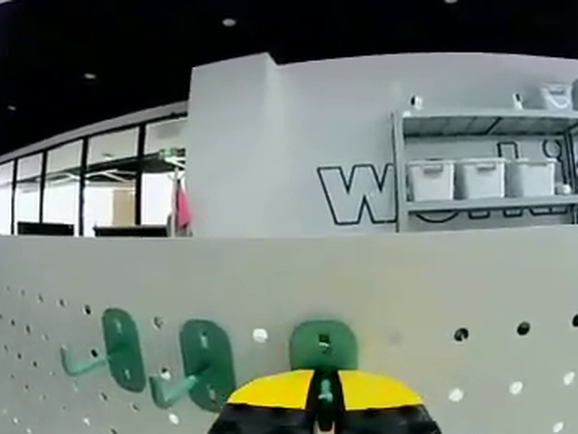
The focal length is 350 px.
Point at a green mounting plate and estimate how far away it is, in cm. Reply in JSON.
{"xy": [320, 344], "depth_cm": 12.1}
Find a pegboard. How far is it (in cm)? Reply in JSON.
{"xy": [573, 354], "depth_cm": 10.4}
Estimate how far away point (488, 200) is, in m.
1.928
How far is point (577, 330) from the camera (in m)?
0.105
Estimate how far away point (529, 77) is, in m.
2.366
